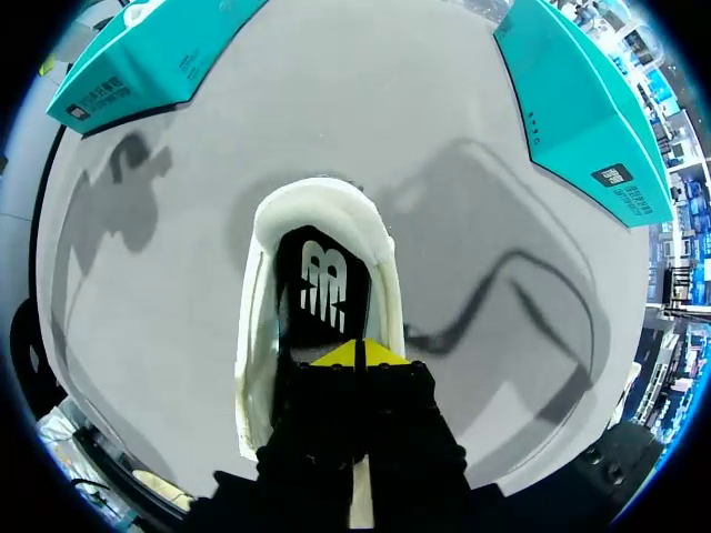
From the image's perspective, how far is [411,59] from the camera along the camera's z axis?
20.2 cm

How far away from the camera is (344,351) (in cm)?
9.0

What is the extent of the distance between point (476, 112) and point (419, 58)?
9.8 cm

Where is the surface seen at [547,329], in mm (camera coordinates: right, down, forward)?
(218, 85, 201)

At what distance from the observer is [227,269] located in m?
0.178

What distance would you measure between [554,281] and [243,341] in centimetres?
30.2

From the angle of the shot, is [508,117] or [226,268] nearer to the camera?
[226,268]

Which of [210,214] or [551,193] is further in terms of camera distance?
[551,193]

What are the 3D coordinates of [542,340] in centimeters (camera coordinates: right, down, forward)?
(21.2, 9.8, 20.0)

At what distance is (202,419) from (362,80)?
0.401 metres

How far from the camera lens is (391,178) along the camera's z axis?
0.192 meters

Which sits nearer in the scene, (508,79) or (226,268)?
(226,268)

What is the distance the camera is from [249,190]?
7.16 inches

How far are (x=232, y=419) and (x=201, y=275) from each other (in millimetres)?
149

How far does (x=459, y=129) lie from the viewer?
20.1 cm

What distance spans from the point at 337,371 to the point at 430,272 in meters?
0.136

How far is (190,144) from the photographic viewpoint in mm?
177

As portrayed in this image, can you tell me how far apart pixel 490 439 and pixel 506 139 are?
1.183ft

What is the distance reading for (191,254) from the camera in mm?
175

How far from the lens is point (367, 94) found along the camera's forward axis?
19.5cm

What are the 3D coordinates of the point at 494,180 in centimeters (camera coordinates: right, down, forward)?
(13.5, -7.6, 20.1)
